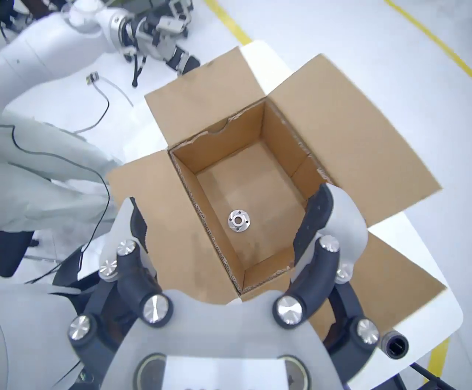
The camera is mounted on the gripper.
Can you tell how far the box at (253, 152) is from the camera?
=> About 19.5 in from the camera.
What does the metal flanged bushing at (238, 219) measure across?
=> 2.2 in wide.
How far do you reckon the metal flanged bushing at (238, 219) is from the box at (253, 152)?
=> I'd say 7.6 in.
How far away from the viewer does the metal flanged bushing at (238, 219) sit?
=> The depth is 17.7 in.
